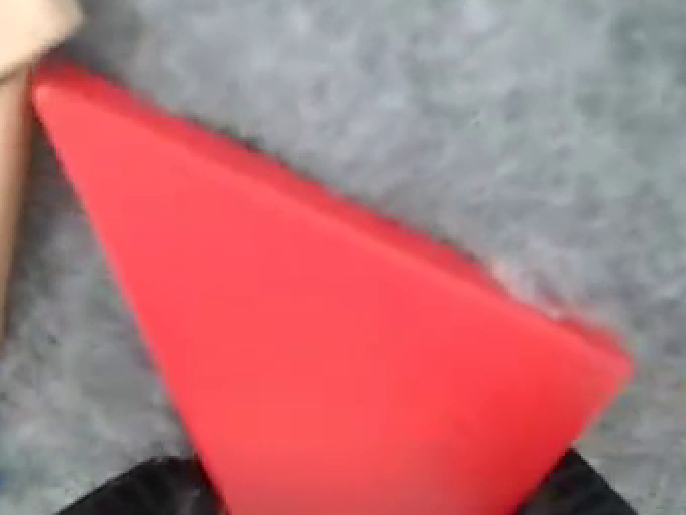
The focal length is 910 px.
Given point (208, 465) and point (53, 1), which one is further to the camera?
point (208, 465)

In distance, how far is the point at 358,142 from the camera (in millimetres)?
101

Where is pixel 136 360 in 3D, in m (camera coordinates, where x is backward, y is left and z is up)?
(-0.107, 0.025, -0.012)

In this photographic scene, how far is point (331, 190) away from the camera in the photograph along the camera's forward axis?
10.3cm

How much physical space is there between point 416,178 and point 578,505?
43 millimetres

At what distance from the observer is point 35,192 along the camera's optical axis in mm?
98

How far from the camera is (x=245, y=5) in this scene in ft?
0.306

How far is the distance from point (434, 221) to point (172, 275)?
0.031 m

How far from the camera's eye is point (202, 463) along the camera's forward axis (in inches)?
4.20

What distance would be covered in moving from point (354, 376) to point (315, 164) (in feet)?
0.080

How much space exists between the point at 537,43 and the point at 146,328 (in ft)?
0.170

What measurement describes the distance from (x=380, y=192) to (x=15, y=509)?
6.1 cm

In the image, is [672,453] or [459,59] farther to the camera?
[672,453]

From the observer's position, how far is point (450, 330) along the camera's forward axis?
104 millimetres

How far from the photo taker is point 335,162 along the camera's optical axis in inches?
3.99

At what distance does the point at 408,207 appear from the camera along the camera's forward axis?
10.5cm

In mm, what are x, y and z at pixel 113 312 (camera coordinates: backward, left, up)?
(-104, 27, -6)

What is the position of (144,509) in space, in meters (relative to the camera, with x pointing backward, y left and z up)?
(-0.104, 0.023, -0.030)

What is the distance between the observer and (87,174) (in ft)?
0.298

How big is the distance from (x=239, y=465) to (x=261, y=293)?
0.022 metres
